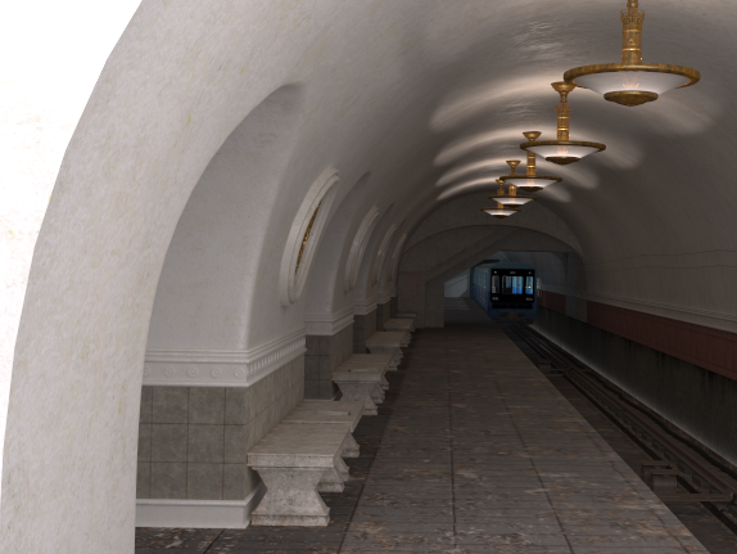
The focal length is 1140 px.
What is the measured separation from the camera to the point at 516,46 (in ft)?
34.4

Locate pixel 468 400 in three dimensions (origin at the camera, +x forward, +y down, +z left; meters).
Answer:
(15.71, 1.70, -1.38)

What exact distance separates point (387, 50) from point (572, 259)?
1185 inches

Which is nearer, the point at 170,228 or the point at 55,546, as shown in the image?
the point at 55,546

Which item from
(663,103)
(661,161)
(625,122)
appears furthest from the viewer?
(661,161)

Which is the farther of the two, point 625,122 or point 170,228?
point 625,122

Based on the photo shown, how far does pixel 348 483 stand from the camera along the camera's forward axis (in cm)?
962

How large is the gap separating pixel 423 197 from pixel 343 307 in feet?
27.1

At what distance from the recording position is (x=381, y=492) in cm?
924

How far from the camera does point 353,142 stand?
387 inches

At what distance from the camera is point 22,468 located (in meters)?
3.83

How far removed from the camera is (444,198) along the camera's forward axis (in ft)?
96.3

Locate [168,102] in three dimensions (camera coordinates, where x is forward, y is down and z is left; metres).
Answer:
(4.46, -0.67, 0.76)

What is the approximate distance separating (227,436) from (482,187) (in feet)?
73.7

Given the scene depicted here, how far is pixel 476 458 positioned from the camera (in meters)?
10.9

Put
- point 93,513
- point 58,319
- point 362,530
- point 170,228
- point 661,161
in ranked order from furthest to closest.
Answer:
1. point 661,161
2. point 362,530
3. point 170,228
4. point 93,513
5. point 58,319

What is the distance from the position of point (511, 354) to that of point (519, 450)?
42.6 feet

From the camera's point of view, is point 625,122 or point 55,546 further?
point 625,122

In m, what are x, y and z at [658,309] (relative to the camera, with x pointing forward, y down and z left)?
(21.91, 0.63, -5.66)

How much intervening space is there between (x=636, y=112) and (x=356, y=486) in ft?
22.8

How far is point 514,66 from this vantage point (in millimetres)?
11558

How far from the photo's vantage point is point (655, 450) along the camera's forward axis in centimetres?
1794

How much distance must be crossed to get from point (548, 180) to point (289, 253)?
9.35 m
